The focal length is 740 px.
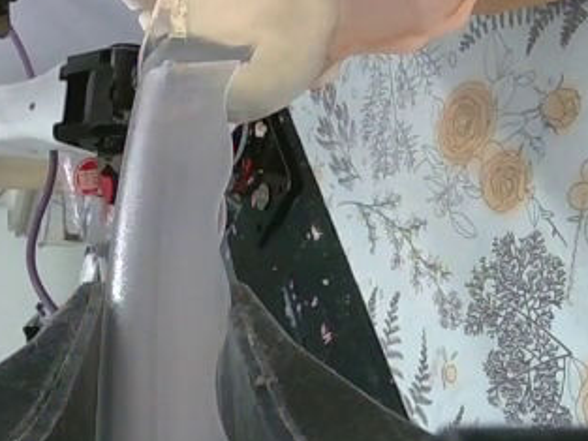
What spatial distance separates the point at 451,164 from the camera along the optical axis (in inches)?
14.57

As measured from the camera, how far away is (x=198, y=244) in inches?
5.62

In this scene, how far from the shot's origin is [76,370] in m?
0.093

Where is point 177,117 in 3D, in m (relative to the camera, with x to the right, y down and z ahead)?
(-0.026, -0.023, 0.160)

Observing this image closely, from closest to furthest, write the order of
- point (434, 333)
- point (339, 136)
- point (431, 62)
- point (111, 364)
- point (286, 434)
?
1. point (286, 434)
2. point (111, 364)
3. point (434, 333)
4. point (431, 62)
5. point (339, 136)

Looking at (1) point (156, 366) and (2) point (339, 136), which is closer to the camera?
(1) point (156, 366)

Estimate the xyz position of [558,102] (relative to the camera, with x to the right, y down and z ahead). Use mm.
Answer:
(105, -48, 316)

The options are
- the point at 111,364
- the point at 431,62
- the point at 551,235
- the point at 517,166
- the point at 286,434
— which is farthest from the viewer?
the point at 431,62

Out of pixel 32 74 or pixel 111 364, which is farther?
pixel 32 74

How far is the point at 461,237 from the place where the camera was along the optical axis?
35.9cm

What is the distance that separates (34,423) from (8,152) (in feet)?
1.846

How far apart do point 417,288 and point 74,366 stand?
301 mm

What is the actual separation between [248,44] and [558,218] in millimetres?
177

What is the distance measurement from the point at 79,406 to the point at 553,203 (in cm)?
25.8

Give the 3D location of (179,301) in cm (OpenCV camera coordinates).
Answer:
(-2.1, 1.5, 13.6)

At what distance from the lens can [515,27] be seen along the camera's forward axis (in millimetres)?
342

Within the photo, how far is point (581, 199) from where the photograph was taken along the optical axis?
300mm

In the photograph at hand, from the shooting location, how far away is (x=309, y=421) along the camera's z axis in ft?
0.269

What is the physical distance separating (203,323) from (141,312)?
1.2 centimetres

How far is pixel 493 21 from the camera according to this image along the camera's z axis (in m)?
0.357

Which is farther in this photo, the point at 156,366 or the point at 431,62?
the point at 431,62

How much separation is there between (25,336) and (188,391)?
2.714 meters

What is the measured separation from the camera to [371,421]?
83 millimetres
